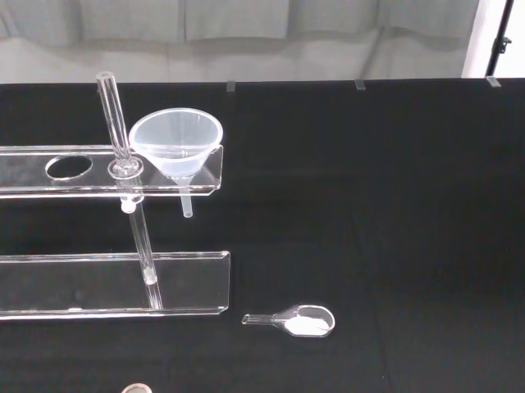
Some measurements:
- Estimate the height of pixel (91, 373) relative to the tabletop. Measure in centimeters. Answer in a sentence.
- It's 0.0 cm up.
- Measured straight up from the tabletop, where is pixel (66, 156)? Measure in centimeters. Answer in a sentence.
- Its height is 19.2 cm.
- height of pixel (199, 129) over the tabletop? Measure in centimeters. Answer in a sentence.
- It's 21.3 cm up.
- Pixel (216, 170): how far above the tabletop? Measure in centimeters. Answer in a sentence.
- Its height is 18.5 cm.
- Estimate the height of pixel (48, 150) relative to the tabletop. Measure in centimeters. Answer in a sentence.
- Its height is 19.5 cm.
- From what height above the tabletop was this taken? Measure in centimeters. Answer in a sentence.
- It's 49.2 cm up.
